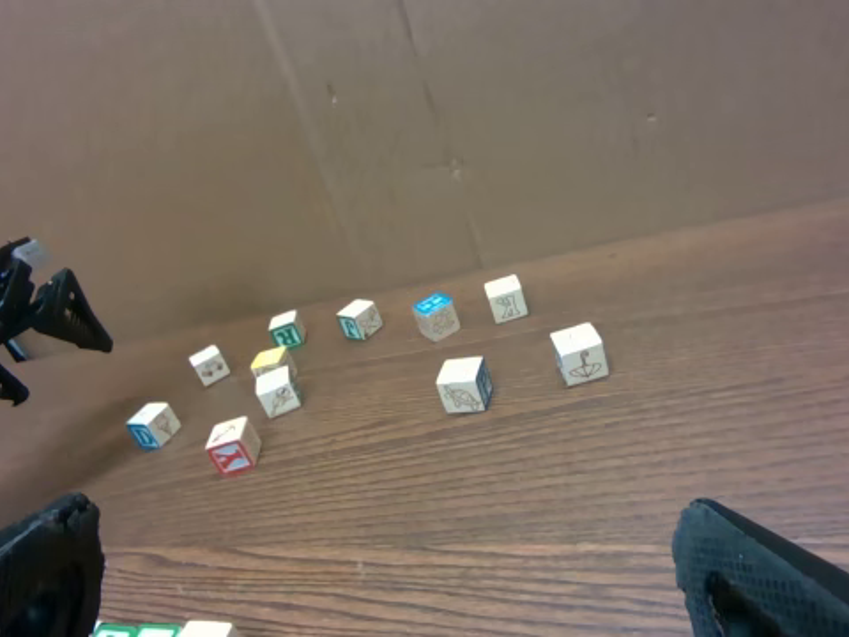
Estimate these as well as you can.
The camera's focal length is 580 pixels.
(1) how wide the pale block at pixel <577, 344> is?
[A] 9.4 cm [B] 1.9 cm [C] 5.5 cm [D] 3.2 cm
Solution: [D]
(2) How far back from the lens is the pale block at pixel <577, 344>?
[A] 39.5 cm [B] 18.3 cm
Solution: [A]
